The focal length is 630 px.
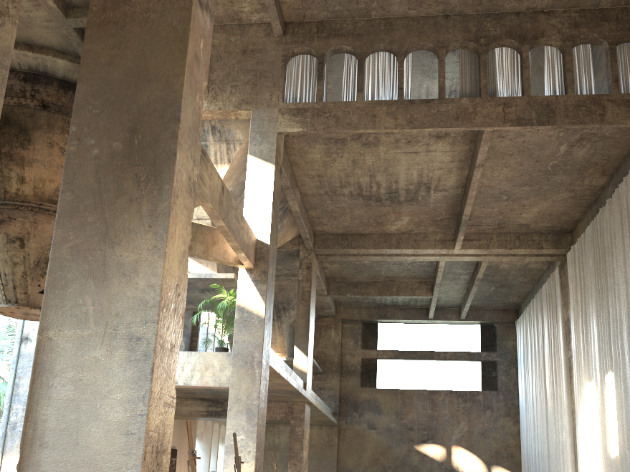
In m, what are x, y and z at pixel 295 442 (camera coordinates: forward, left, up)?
(18.45, 0.59, -6.24)

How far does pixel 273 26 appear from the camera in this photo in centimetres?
1449

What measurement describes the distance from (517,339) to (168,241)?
2421cm

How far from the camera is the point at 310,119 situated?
13930 millimetres

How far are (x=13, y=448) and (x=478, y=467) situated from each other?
20.1m

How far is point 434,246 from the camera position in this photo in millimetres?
20201

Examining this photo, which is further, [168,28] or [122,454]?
[168,28]

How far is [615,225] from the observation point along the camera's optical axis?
605 inches

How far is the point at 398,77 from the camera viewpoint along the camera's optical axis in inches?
552

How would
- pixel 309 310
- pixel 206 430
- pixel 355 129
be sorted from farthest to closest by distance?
pixel 206 430 > pixel 309 310 > pixel 355 129

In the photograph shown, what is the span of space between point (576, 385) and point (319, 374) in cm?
1287

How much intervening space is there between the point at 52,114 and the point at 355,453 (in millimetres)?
22493

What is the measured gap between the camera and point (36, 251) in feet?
27.3

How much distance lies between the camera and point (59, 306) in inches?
219

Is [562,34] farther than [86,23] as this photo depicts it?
Yes

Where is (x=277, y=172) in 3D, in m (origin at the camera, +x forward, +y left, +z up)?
(13.80, 0.81, 1.33)

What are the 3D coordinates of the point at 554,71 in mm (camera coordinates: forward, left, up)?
(13989, -5131, 3496)

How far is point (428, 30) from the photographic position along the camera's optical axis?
1437cm

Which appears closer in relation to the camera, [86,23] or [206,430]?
[86,23]

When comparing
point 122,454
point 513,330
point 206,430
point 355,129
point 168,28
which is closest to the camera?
point 122,454

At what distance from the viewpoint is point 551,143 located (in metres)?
14.9

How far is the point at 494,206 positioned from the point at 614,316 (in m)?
4.73

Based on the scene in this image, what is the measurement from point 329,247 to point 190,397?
654cm
